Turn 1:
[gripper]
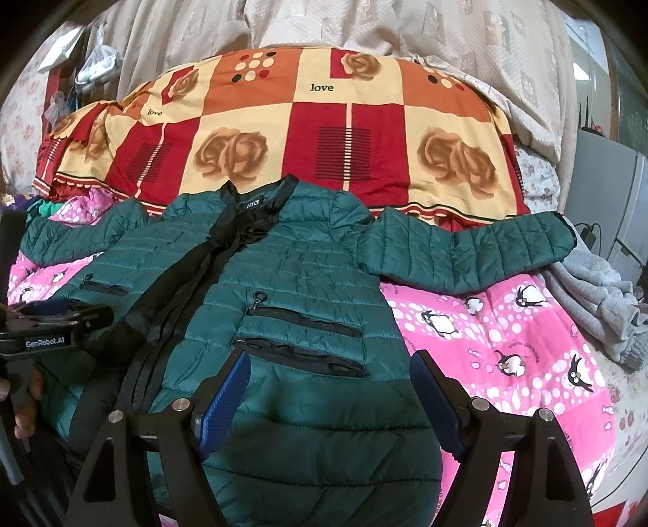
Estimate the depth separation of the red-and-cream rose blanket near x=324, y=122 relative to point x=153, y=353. 31.6 centimetres.
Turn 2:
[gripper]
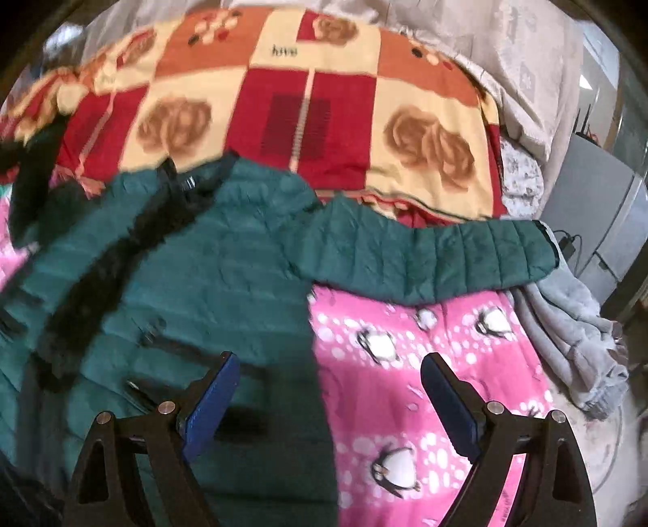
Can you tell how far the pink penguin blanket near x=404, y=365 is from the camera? 25.8 centimetres.
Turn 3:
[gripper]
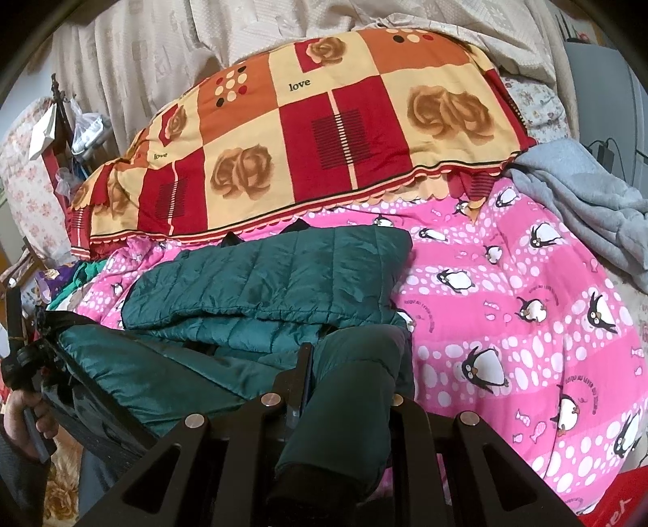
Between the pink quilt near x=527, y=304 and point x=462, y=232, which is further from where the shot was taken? Point x=462, y=232.
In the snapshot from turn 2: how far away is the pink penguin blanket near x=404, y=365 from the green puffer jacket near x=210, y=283 22.4 centimetres.
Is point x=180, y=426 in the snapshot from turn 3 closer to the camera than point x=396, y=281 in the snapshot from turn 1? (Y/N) Y.
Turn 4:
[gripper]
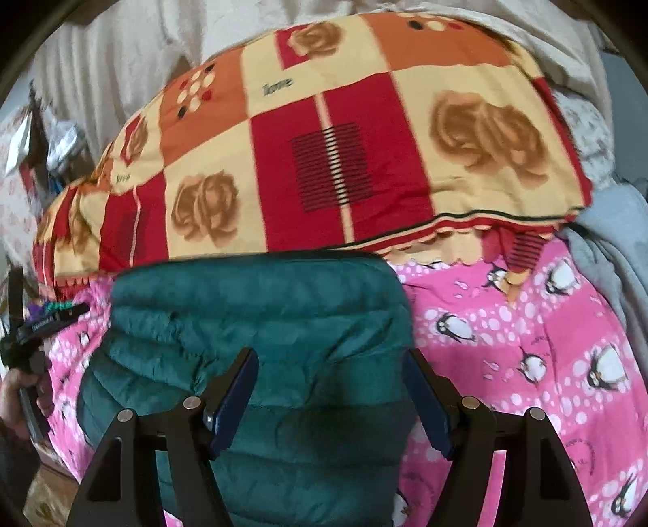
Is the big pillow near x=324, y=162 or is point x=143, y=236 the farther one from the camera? Point x=143, y=236.
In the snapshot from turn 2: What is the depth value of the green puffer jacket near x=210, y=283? 23.7 centimetres.
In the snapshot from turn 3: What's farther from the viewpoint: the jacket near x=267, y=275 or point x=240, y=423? The jacket near x=267, y=275.
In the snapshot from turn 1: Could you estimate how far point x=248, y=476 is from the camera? 11.3 centimetres.
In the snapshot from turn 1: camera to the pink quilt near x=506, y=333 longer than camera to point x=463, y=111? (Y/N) N.
